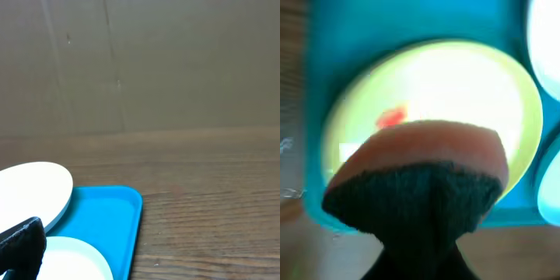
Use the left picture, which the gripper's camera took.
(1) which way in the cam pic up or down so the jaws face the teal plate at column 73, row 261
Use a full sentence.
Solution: Seen from the hand camera, aiming at the teal plate at column 73, row 261 calls for a shift down.
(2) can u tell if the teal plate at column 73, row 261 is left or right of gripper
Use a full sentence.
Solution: To center on the teal plate at column 73, row 261, the arm must translate left.
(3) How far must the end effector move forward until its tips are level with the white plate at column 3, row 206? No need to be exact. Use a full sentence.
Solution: Moving straight along its axis, the tool tip reaches the level of the white plate at column 3, row 206 after 24 cm.
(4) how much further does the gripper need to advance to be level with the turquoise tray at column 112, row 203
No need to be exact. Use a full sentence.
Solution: The fingertips would draw level with the turquoise tray at column 112, row 203 after a forward move of 24 cm.
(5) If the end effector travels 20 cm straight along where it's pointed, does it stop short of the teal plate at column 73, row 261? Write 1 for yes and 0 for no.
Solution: 0
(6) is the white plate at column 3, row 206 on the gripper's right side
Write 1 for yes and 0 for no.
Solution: 0
